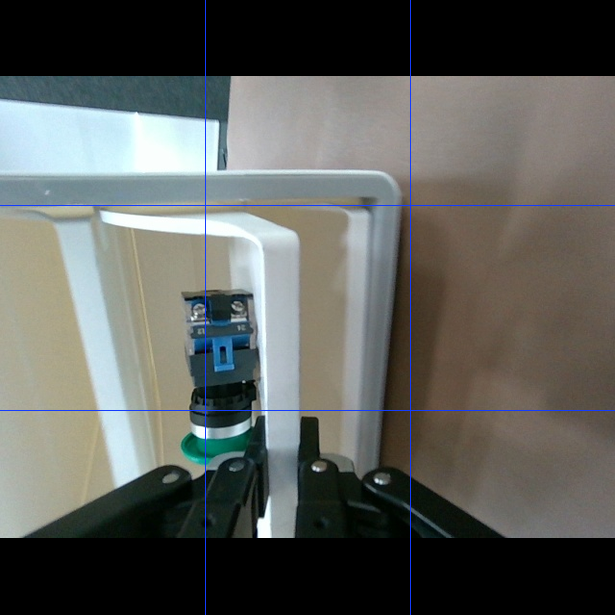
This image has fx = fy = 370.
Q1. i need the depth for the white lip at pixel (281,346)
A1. ~12.5 cm

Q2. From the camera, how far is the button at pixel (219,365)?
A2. ~15.4 cm

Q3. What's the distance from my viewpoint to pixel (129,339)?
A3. ~18.5 cm

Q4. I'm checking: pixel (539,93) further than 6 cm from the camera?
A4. Yes

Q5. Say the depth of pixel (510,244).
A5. ~14.9 cm

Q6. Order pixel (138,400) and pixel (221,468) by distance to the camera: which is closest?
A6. Pixel (221,468)

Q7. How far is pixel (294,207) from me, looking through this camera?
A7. ~18.8 cm

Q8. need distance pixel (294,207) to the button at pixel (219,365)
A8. ~8.7 cm

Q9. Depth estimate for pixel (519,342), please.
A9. ~14.9 cm

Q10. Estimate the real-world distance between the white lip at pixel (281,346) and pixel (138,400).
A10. ~10.9 cm

